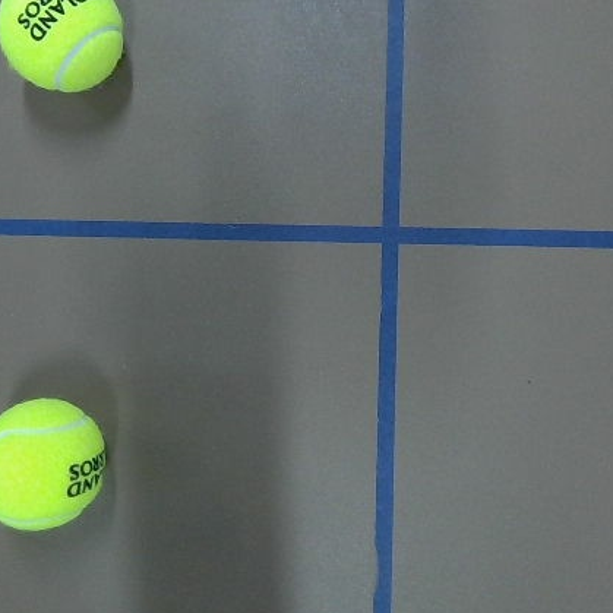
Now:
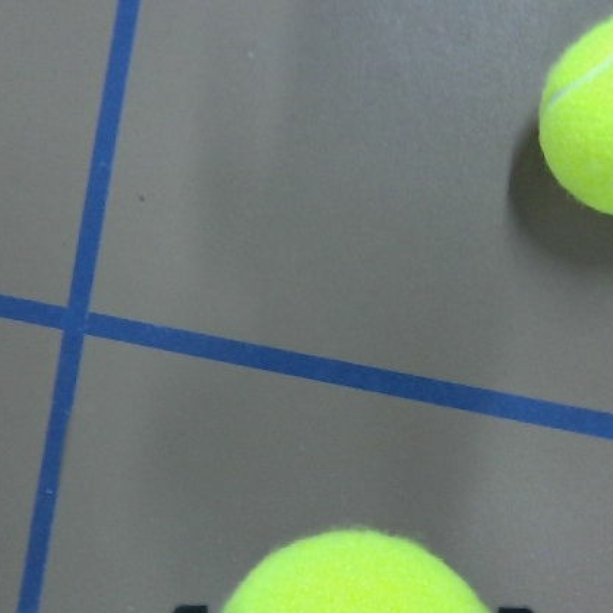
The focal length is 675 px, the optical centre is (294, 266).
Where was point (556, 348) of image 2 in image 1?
[64, 188]
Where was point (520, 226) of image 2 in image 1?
[33, 115]
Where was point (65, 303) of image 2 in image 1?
out of view
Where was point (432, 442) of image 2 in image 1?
out of view
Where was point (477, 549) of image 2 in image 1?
[31, 325]
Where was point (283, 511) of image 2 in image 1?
out of view
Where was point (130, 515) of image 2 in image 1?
out of view
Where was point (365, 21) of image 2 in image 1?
out of view
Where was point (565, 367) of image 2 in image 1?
[70, 199]
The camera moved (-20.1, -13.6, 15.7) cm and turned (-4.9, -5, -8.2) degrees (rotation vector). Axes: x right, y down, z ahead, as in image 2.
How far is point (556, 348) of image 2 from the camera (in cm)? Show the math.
In image 1: (64, 188)
Lens distortion: small
Corrected for the turn = (64, 188) rotated by (4.9, 5, 8.2) degrees = (142, 104)
Parallax in x = 142 − 556 = -414 px
Pixels from centre = 142 − 294 = -152 px
Depth = (focal length × move right − pixels from centre × move ahead) / parallax = (675 × (-20.1) − (-152) × 15.7) / (-414) = (-13567.5 − (-2386.4)) / (-414) = -11181.1 / (-414) = 27.0 cm
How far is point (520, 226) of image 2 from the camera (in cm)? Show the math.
In image 1: (33, 115)
Lens distortion: small
Corrected for the turn = (33, 115) rotated by (4.9, 5, 8.2) degrees = (121, 27)
Parallax in x = 121 − 520 = -399 px
Pixels from centre = 121 − 294 = -173 px
Depth = (focal length × move right − pixels from centre × move ahead) / parallax = (675 × (-20.1) − (-173) × 15.7) / (-399) = (-13567.5 − (-2716.1)) / (-399) = -10851.4 / (-399) = 27.2 cm
